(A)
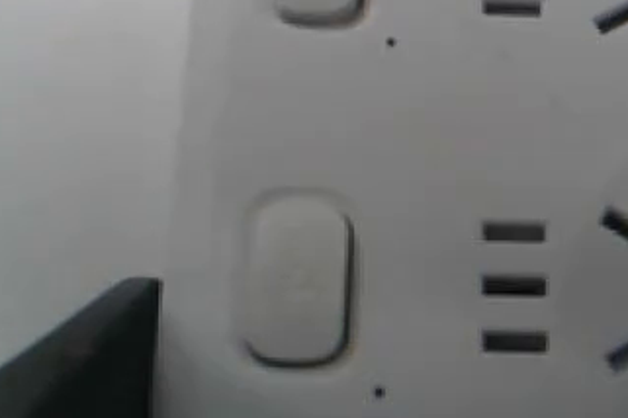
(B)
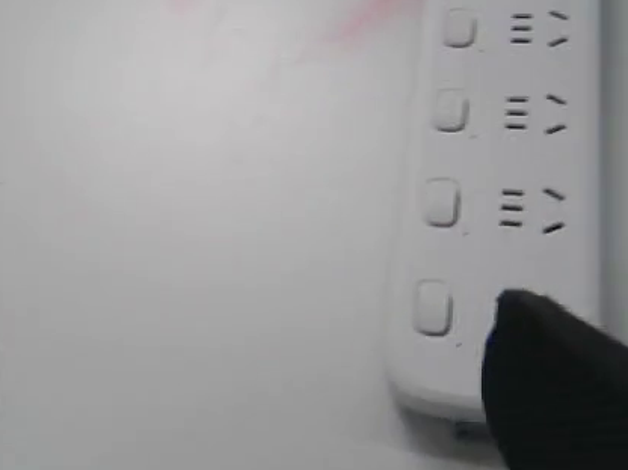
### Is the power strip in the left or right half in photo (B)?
Right

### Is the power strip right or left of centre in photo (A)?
Right

